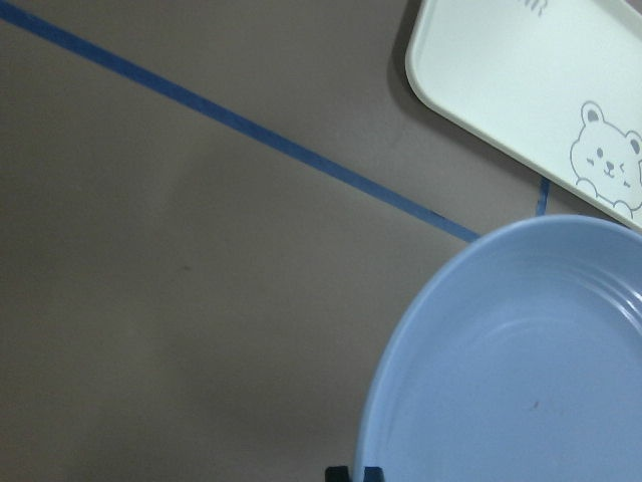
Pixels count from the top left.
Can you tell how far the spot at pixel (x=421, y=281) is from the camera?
32.9 cm
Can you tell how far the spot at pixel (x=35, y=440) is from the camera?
22.3 cm
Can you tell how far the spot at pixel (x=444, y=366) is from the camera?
18.1 cm
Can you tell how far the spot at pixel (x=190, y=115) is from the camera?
27.3 cm
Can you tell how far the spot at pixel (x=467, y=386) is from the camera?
18.2 cm
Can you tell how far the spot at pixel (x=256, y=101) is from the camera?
29.2 cm
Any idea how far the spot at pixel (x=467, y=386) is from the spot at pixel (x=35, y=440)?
20.2 cm
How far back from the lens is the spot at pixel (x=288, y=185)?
29.4 cm
